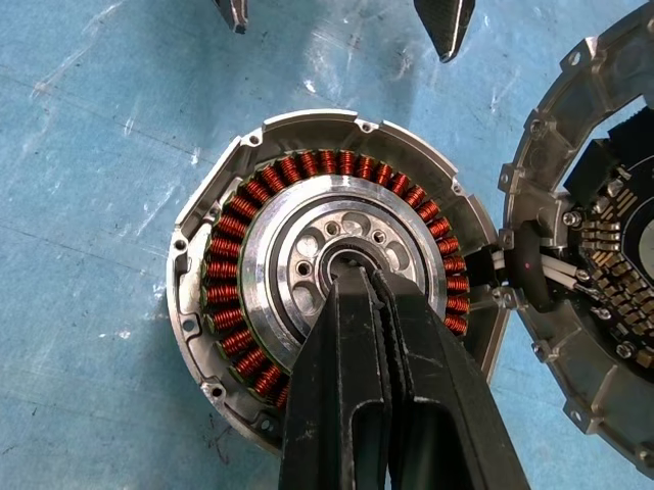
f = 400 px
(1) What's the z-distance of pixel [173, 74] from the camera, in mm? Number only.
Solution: 137
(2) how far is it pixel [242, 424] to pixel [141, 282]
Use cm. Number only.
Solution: 5.0
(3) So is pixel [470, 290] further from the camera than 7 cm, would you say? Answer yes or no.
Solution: yes
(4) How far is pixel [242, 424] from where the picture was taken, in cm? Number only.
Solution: 9.0
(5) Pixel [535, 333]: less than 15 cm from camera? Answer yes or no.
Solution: yes
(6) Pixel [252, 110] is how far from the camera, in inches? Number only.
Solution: 5.6
